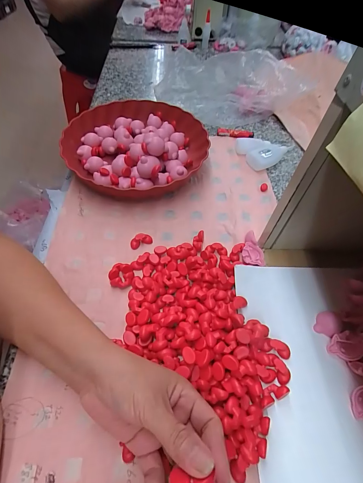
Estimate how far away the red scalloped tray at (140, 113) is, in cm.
44.8
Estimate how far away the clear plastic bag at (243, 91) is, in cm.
56.1
